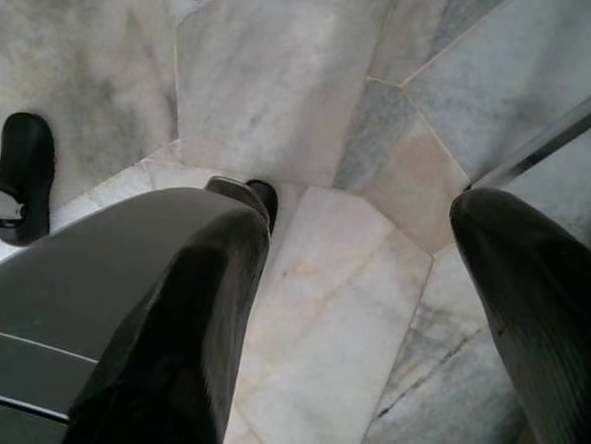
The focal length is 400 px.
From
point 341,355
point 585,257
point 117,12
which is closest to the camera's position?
point 585,257

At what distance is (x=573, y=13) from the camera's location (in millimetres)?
576

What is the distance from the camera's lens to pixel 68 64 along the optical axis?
1.898 feet

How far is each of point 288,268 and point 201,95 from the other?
29.2cm

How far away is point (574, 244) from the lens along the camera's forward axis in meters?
0.069

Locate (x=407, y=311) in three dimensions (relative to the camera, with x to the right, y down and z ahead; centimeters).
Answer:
(18.0, 14.5, 65.6)

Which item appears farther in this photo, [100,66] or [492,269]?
[100,66]

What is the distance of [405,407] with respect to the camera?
2.259ft

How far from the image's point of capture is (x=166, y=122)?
1.958 feet

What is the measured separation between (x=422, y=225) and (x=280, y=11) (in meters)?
0.380

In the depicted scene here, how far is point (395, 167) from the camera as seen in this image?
0.612 metres

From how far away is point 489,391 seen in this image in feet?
2.246

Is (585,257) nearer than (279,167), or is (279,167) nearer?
(585,257)

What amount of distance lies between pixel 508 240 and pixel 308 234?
555mm

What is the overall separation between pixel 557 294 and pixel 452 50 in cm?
61.1

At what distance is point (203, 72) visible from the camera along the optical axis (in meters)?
0.584

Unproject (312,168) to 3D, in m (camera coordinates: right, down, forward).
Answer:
(0.026, -0.081, 0.611)

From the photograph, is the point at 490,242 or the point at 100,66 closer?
the point at 490,242

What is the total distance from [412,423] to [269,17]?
2.258 feet

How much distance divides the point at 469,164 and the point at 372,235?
0.184 metres

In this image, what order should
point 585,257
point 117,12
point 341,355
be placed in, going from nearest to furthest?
point 585,257, point 117,12, point 341,355

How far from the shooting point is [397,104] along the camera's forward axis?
595 millimetres

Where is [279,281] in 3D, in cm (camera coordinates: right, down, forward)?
(-2.5, 9.4, 64.4)
